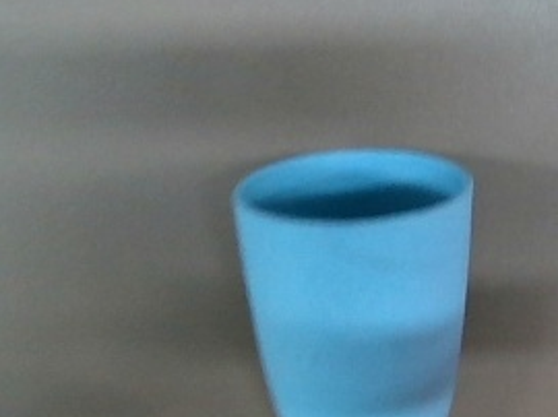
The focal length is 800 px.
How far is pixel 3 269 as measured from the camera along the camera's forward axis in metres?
0.324

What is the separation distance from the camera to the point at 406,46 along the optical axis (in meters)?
0.271

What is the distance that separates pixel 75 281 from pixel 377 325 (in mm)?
128

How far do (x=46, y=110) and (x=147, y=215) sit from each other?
5.0cm

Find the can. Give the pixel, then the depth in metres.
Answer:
(360, 331), 0.250 metres

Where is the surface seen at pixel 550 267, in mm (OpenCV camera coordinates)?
(99, 21, 280)

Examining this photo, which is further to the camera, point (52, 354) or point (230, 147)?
point (52, 354)

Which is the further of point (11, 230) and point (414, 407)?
point (11, 230)

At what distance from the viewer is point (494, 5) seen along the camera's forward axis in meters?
0.261

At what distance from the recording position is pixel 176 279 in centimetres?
31.2

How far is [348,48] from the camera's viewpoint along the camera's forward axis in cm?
27.5

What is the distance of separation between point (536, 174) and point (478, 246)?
3.4 centimetres

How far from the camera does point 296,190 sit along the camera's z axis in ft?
0.933

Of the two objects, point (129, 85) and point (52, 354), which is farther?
point (52, 354)

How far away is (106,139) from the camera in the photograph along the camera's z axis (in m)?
0.302

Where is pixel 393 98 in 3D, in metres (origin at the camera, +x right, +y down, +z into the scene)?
(0.040, -0.038, 0.276)

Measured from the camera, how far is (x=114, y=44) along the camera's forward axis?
0.959ft

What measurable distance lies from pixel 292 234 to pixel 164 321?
0.307 feet
